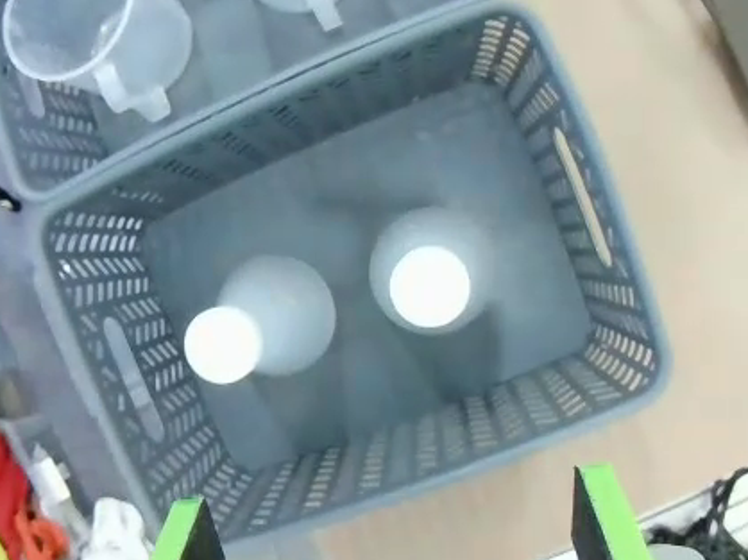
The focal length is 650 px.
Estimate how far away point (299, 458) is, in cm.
46.5
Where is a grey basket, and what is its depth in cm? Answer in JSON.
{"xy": [457, 111], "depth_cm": 42.5}
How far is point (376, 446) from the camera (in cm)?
42.1
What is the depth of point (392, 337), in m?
0.449
